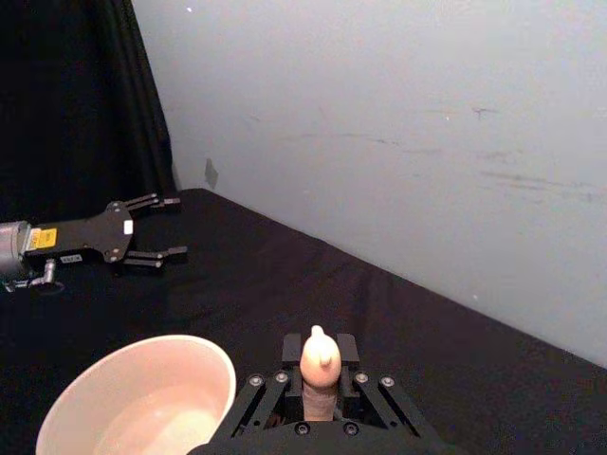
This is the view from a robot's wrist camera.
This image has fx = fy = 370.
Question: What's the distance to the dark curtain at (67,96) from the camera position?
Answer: Roughly 84.1 centimetres.

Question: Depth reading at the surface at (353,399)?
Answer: Roughly 13.1 centimetres.

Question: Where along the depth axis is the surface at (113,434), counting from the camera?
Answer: Roughly 28.9 centimetres.

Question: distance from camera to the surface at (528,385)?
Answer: Roughly 32.4 centimetres.

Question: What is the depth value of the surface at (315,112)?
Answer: Roughly 52.0 centimetres.

